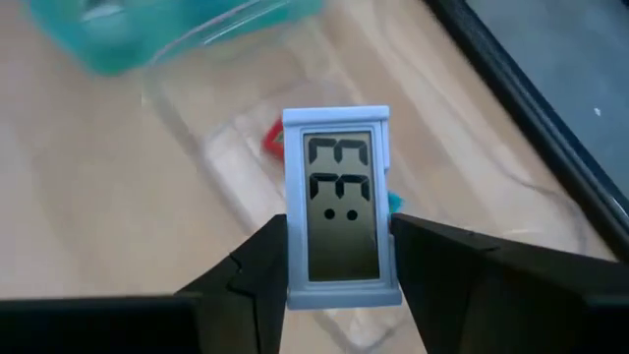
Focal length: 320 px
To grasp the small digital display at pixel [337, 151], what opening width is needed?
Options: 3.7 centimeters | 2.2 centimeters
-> 2.2 centimeters
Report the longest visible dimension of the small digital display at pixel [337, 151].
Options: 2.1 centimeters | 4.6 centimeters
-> 4.6 centimeters
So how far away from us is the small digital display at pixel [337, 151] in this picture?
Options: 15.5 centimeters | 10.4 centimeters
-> 10.4 centimeters
